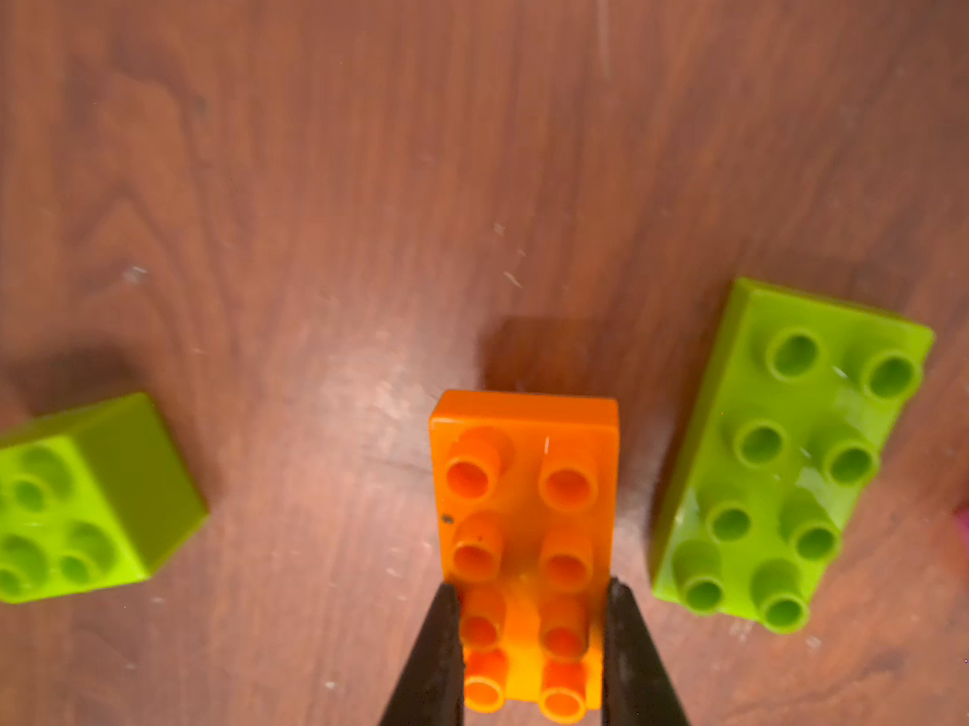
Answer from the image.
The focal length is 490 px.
Drag the long lime green brick at pixel 816,366 horizontally toward the nearest side edge of the frame. Which of its sides is at the back, right or left? -> left
If the long lime green brick at pixel 816,366 were pushed sideways toward the image's nearest edge, would it go left or right? -> right
